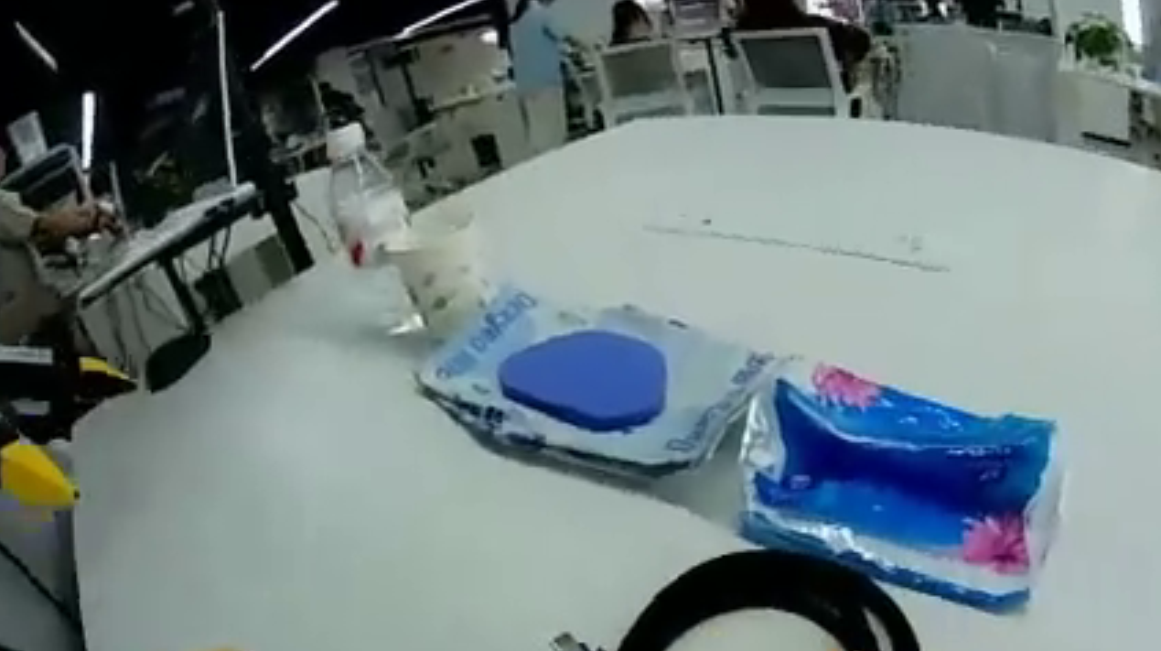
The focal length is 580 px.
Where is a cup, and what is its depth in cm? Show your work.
Position in the image: (437, 256)
Edges: (409, 290), (480, 247)
Size in the image = √((480 - 409)² + (290 - 247)²) = 83 px
True size ≈ 5.9 cm
Distance = focal length · true size / size in the image = 580 · 5.9 / 83 = 41.2 cm
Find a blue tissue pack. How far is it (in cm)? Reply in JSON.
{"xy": [882, 479], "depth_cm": 20.7}
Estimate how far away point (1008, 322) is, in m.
0.276
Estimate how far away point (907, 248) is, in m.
0.382
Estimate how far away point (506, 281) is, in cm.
51.2
